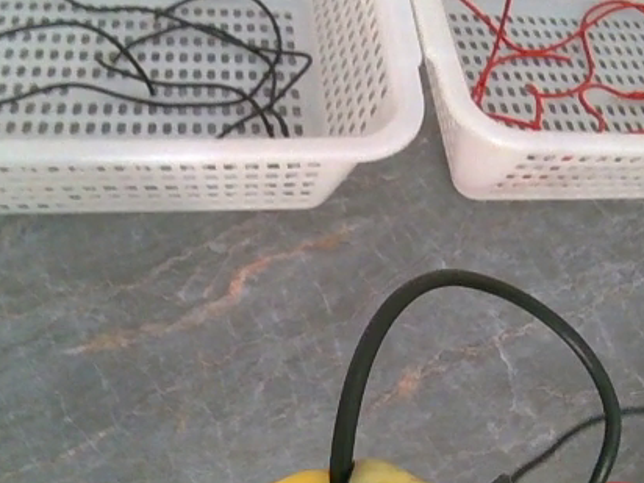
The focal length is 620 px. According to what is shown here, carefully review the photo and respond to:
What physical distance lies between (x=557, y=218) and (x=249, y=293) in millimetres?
212

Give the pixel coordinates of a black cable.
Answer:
[475,282]

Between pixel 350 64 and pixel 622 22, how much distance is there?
0.281 metres

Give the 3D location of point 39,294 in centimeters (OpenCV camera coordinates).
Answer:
(-15.7, 3.0, 34.5)

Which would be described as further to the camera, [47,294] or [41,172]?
[47,294]

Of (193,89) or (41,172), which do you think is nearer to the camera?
(41,172)

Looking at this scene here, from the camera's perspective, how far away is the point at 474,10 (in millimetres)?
459

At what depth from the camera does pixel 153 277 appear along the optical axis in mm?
358

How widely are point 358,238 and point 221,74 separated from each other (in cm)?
15.4

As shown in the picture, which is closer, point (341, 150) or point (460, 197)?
point (341, 150)

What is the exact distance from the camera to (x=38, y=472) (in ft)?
0.979

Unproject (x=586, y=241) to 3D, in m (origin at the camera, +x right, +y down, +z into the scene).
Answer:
(0.176, 0.000, 0.403)

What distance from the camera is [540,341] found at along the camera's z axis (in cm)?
36.2

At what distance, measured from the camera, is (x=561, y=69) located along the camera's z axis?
1.552 ft

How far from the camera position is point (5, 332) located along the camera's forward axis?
332 mm

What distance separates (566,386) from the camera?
0.350 m

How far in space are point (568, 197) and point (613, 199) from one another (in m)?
0.043

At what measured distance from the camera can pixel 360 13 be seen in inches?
14.52
